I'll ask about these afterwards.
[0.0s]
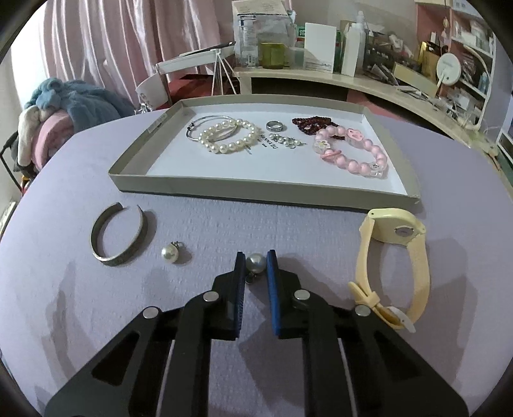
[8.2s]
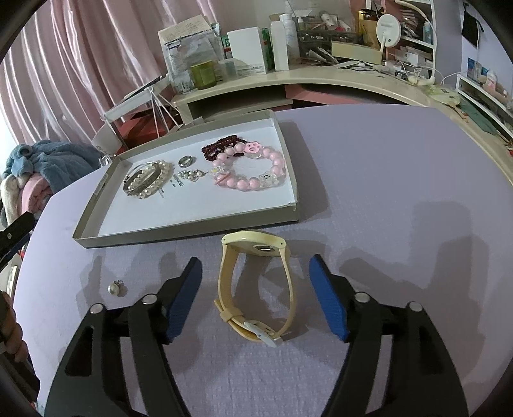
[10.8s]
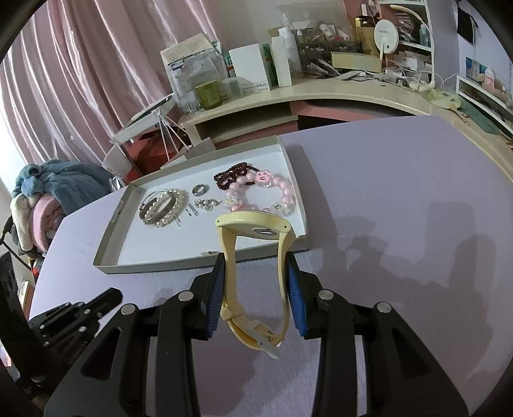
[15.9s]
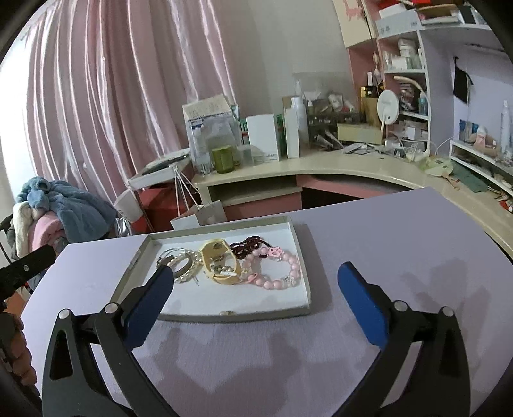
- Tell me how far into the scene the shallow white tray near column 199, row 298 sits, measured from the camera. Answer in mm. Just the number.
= 257
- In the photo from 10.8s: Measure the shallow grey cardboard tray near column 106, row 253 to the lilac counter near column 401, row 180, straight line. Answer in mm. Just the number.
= 440
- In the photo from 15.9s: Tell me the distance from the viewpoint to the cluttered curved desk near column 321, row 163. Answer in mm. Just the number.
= 681
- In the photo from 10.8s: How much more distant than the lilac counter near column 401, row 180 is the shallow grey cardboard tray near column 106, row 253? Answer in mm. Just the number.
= 33
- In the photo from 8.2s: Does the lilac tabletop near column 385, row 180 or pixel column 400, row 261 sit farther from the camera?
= lilac tabletop near column 385, row 180
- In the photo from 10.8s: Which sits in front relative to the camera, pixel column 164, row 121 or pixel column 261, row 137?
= pixel column 164, row 121
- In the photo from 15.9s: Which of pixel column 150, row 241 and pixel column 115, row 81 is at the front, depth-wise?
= pixel column 150, row 241
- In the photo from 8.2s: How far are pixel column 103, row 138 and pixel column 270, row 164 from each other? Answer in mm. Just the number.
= 613
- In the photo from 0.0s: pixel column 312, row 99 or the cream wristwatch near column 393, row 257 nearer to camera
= cream wristwatch near column 393, row 257
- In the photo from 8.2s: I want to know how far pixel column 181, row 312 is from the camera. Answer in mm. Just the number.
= 76
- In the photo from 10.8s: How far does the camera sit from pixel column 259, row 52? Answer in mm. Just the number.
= 509
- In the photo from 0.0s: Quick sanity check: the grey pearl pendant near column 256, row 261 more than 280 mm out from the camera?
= No
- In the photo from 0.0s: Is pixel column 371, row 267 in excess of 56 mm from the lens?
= Yes
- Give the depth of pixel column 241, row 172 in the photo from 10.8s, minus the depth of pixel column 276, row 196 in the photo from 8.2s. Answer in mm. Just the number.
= 95
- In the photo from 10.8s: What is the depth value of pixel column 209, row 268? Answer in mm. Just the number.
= 200
